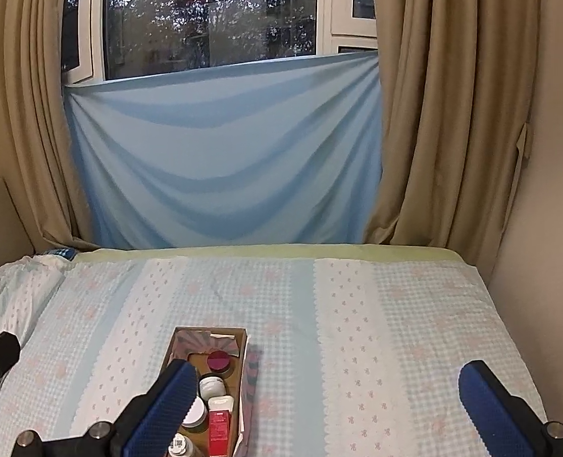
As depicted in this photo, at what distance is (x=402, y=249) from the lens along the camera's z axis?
3.156 ft

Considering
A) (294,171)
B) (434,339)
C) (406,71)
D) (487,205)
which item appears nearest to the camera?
(434,339)

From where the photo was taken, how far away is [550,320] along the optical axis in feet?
1.950

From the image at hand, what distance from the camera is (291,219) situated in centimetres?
123.0

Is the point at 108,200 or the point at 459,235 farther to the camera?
the point at 108,200

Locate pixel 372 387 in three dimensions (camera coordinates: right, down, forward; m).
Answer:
(0.185, 0.331, 0.566)

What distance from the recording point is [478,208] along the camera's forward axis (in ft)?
2.987

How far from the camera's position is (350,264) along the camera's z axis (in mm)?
908

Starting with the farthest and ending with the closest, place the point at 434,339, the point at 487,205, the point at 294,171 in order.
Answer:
the point at 294,171
the point at 487,205
the point at 434,339

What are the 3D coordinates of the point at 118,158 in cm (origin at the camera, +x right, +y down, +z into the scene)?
(-67.7, -30.7, 113.6)

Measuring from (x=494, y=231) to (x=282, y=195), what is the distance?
0.786 metres

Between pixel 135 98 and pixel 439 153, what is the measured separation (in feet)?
3.571

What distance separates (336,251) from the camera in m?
0.979

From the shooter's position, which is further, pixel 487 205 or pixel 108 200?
pixel 108 200

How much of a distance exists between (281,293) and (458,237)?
0.661 m

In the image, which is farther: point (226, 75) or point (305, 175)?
point (305, 175)

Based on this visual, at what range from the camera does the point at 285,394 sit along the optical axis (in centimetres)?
57.6

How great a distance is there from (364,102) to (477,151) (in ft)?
1.344

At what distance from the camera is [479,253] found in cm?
95.4

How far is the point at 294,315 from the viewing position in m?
0.765

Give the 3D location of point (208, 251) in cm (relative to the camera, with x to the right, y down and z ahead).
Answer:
(-24.9, 7.3, 103.3)

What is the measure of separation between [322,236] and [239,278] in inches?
18.55

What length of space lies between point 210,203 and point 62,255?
0.674 metres
